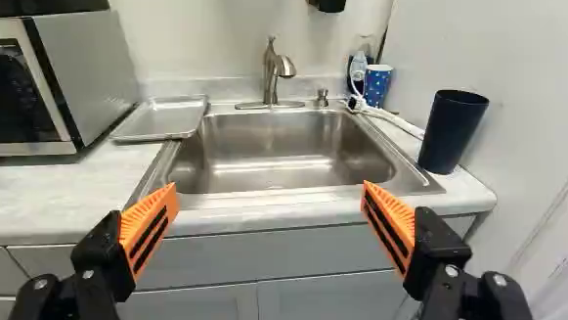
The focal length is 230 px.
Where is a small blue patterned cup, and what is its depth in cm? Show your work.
Location: (378, 75)
Edge pixels: (365, 81), (388, 87)
Span in pixels = √((388 − 365)² + (87 − 81)²) = 24 px
True span ≈ 8.0 cm
Depth = focal length × true span / span in pixels = 230 × 8.0 / 24 = 76.7 cm
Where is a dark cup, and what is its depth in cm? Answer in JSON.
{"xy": [457, 113], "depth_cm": 43.9}
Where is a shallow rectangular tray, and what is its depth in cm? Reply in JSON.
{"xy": [163, 117], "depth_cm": 77.2}
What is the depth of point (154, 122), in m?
0.732
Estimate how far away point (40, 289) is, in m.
0.096
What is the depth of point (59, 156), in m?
0.587
